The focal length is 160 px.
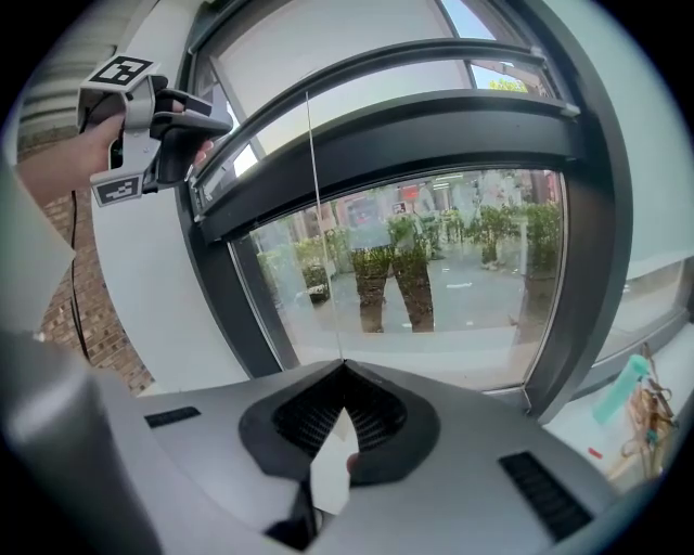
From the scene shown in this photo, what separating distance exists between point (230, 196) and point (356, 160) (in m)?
0.278

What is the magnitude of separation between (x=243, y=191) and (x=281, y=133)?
420 mm

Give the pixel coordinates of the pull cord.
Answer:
[328, 260]

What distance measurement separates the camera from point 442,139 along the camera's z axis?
155 mm

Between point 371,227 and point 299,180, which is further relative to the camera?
point 371,227

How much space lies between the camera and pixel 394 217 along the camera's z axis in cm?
32.9

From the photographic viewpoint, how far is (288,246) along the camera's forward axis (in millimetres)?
435

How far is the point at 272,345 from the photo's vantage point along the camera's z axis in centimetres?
57.1

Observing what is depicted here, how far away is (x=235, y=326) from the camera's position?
45.6cm

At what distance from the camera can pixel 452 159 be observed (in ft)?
0.592

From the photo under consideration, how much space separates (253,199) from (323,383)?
0.338 m

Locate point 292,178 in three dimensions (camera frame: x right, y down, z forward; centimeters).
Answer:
(-9.2, -16.7, 24.0)

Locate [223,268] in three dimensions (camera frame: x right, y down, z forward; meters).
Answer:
(-0.379, -0.033, 0.434)

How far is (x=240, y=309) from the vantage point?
1.565ft

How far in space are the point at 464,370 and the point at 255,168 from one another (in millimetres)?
721

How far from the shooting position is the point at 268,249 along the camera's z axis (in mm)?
459

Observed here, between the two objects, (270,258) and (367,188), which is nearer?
(367,188)

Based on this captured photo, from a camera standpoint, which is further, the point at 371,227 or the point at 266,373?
the point at 266,373
